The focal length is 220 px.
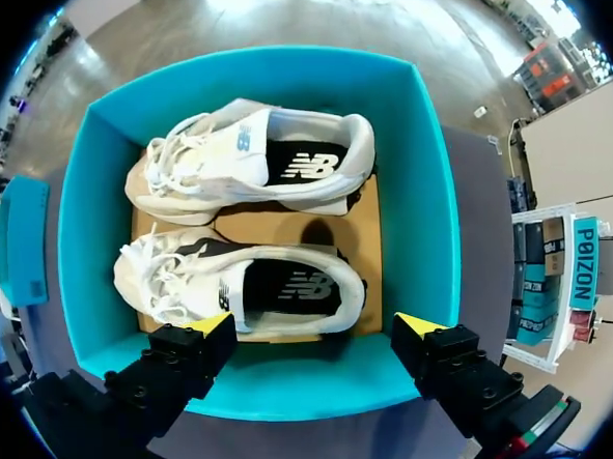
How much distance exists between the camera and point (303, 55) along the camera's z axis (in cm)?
14.7

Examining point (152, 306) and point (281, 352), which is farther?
point (281, 352)

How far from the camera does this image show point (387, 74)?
0.527ft

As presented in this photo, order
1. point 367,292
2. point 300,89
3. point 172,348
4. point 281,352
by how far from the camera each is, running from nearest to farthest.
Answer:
1. point 172,348
2. point 300,89
3. point 281,352
4. point 367,292

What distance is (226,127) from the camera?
162mm

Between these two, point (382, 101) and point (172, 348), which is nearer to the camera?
point (172, 348)

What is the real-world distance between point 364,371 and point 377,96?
0.905 ft

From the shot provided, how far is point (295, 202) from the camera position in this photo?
230 millimetres

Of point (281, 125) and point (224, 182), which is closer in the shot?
point (224, 182)

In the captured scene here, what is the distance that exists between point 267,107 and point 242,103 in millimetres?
23

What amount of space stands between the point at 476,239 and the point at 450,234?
230 millimetres

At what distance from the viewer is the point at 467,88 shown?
4.200ft

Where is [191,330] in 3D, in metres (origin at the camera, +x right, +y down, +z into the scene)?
(-0.051, 0.043, 0.078)

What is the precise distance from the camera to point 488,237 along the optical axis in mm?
285

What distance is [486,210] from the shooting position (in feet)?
0.951

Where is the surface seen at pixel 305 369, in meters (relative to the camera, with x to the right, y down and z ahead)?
(-0.002, 0.134, 0.179)

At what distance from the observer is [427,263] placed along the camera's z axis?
0.166 metres

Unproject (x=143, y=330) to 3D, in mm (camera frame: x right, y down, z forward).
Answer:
(-246, 146, 233)

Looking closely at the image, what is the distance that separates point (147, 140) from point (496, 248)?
601 mm

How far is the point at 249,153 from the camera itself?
0.146 meters

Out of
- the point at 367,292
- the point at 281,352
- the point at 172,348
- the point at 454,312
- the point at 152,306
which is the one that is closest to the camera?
the point at 172,348

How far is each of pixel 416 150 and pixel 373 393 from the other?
0.211m

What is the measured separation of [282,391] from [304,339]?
0.107 m
